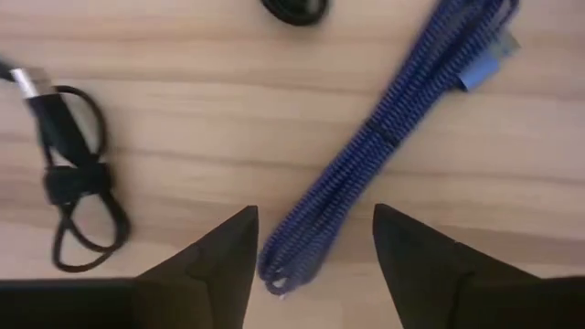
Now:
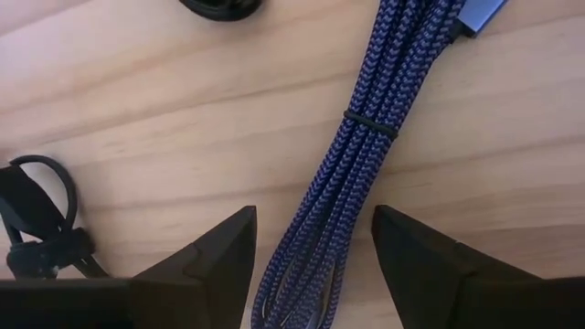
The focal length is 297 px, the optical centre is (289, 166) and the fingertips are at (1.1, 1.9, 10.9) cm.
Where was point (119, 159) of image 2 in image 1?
[154, 110]
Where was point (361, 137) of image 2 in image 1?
[374, 142]
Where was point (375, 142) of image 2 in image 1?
[383, 148]
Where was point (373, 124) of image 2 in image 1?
[386, 135]
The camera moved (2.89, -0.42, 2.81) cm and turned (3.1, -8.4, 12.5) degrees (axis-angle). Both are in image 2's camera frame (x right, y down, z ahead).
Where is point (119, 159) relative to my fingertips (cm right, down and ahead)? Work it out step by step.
Same point in image 1: (154, 110)
Lens distortion: small
Corrected for the turn = (154, 110) rotated by (-3.1, 8.4, -12.5) degrees = (197, 153)
Disparity in x = 197 − 119 = 78 px
Pixels from centre = 197 − 289 = -92 px
Depth = (focal length × move right − pixels from centre × move ahead) ÷ disparity = (297 × 2.89 − (-92) × 2.81) ÷ 78 = (858.33 − (-258.52)) ÷ 78 = 1116.85 ÷ 78 = 14.3 cm
Right of the camera = (x − centre x) × depth ÷ focal length = (119 − 289) × 14.3 ÷ 297 = -8.2 cm
Down from the camera = (y − centre y) × depth ÷ focal length = (159 − 166) × 14.3 ÷ 297 = -0.3 cm
From the fingertips = (right, down, depth) − fingertips = (-8.2, -0.3, 14.3) − (1.1, 1.9, 10.9) = (-9.3, -2.2, 3.4) cm
Between the fingers? no
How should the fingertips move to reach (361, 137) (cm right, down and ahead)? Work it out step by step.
Same point in image 1: (374, 142)
Lens distortion: small
Corrected for the turn = (374, 142) rotated by (-3.1, 8.4, -12.5) degrees = (417, 134)
Disparity in x = 417 − 361 = 56 px
Pixels from centre = 417 − 289 = 128 px
Depth = (focal length × move right − pixels from centre × move ahead) ÷ disparity = (297 × 2.89 − 128 × 2.81) ÷ 56 = (858.33 − 359.68) ÷ 56 = 498.65 ÷ 56 = 8.9 cm
Right of the camera = (x − centre x) × depth ÷ focal length = (361 − 289) × 8.9 ÷ 297 = 2.2 cm
Down from the camera = (y − centre y) × depth ÷ focal length = (137 − 166) × 8.9 ÷ 297 = -0.9 cm
From the fingertips = (right, down, depth) − fingertips = (2.2, -0.9, 8.9) − (1.1, 1.9, 10.9) = (1.1, -2.8, -2.0) cm
Between the fingers? no
